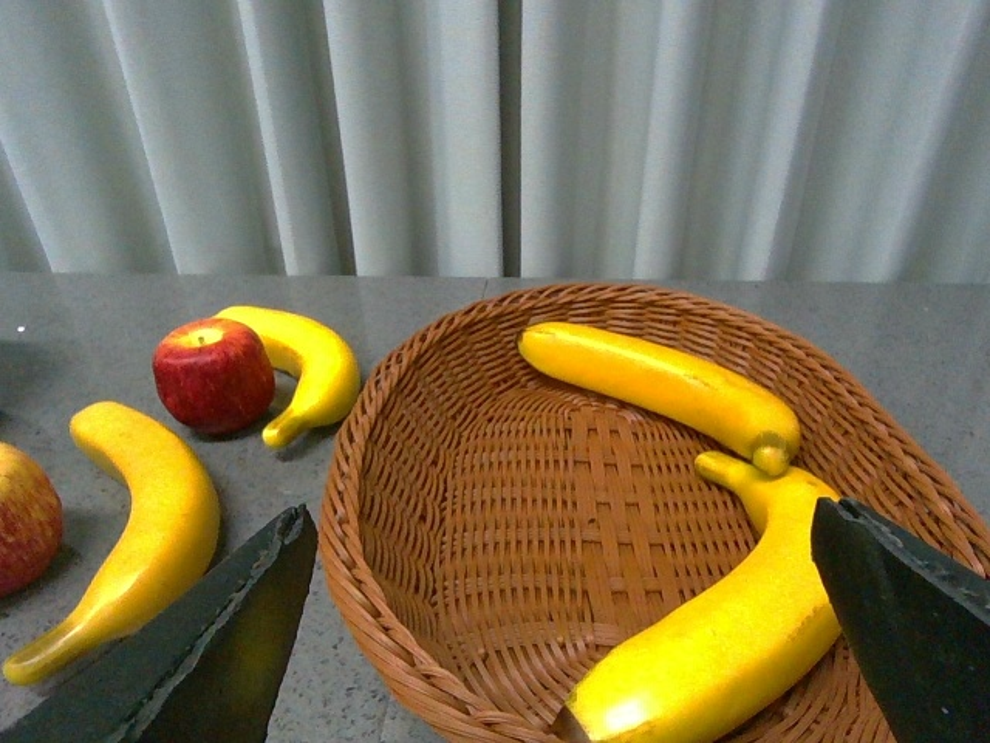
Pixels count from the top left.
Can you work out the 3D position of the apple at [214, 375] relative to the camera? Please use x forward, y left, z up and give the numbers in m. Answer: (0.361, 0.166, 0.002)
